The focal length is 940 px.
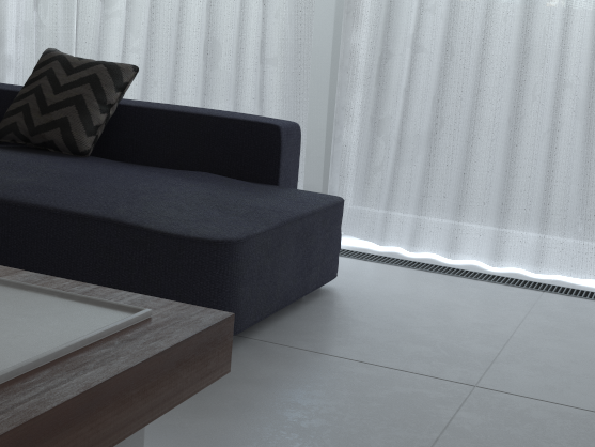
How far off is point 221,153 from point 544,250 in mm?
1216

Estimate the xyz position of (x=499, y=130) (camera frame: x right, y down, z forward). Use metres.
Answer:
(0.74, -0.34, 3.44)

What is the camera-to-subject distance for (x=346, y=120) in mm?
3639

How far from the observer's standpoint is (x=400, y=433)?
6.45 feet

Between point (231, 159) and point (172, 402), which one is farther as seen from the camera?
point (231, 159)

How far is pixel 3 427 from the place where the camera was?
1.07 m

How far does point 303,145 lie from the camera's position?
12.4ft

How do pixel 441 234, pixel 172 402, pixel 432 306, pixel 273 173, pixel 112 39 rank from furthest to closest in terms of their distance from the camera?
pixel 112 39 > pixel 441 234 > pixel 273 173 > pixel 432 306 > pixel 172 402

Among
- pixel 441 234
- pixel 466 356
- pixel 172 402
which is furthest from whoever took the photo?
pixel 441 234

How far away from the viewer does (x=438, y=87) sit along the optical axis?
3.45 m

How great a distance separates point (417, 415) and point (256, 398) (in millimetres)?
354

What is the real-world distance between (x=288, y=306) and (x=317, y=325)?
187mm

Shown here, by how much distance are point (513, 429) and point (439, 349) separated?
20.2 inches

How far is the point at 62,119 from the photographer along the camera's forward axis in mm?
3205

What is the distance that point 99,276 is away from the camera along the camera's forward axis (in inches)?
96.1

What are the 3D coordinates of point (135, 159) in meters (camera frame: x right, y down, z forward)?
(-0.57, -0.22, 3.34)

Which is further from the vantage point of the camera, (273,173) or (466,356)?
(273,173)

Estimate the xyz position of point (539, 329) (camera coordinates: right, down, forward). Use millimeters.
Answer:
(717, 314, 2773)

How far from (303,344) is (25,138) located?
1.38 metres

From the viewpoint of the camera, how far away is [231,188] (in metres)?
2.89

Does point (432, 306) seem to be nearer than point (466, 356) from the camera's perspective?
No

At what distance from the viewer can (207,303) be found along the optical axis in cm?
234

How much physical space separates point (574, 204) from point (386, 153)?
73 cm
